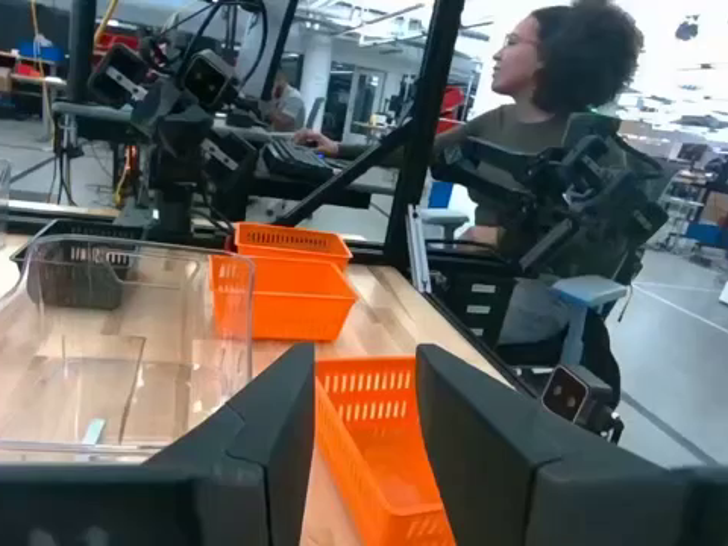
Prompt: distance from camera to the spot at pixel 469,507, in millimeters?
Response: about 79 mm

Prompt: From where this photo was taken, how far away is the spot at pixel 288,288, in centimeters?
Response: about 57.2 cm

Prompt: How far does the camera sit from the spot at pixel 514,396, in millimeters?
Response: about 80 mm

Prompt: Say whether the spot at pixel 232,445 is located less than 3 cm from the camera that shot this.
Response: no

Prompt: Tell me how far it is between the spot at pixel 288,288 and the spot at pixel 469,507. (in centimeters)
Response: about 50.4 cm

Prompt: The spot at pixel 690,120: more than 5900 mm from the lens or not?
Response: no

